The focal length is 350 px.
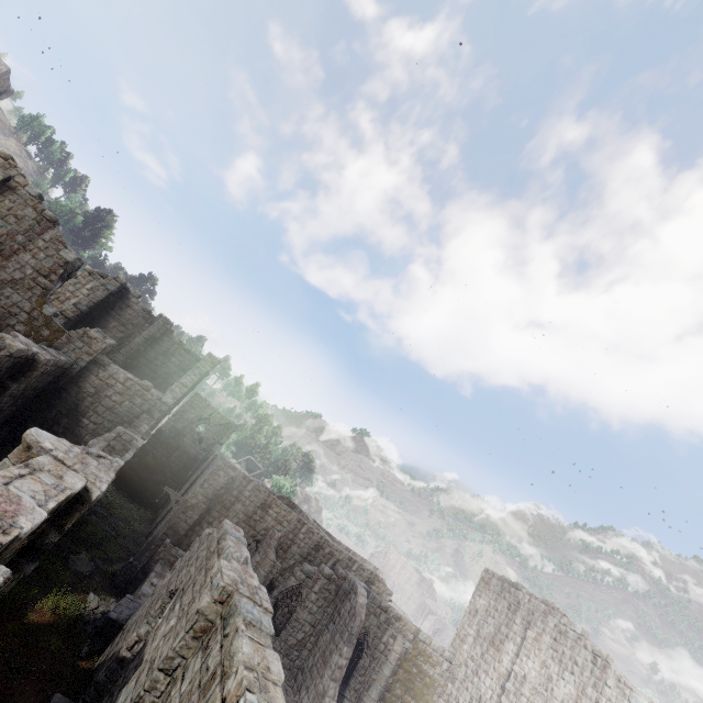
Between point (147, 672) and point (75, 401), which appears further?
point (75, 401)

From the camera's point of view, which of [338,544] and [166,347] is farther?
[338,544]

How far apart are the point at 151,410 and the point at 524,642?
25819 millimetres

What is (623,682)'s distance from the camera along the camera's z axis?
55.1ft

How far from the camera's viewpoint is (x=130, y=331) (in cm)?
2831

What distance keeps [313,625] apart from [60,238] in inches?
1033

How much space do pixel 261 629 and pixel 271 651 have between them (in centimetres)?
64

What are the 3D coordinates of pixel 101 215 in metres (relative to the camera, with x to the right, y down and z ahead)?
(-39.15, -21.25, 55.06)

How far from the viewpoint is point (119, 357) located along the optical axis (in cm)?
2714

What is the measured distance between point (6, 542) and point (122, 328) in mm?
29103

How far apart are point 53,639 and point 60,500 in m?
12.0

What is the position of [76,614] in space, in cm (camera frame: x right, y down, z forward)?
(-1026, 981, 1311)

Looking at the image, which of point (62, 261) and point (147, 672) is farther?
point (62, 261)

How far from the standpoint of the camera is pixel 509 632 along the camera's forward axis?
22.3 m

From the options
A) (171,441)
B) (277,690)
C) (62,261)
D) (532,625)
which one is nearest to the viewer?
(277,690)

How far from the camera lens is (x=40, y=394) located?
1789 centimetres

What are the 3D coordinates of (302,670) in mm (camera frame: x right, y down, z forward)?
(-2701, 17631, 19422)

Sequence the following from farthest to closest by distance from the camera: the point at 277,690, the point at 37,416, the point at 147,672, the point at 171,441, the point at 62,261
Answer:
the point at 171,441 > the point at 62,261 > the point at 37,416 > the point at 147,672 > the point at 277,690

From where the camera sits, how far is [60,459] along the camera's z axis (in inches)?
236

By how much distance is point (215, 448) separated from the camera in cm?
3509

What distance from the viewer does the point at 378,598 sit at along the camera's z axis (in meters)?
22.3

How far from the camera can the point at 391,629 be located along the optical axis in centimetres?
2220

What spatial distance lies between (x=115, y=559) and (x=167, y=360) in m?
14.7
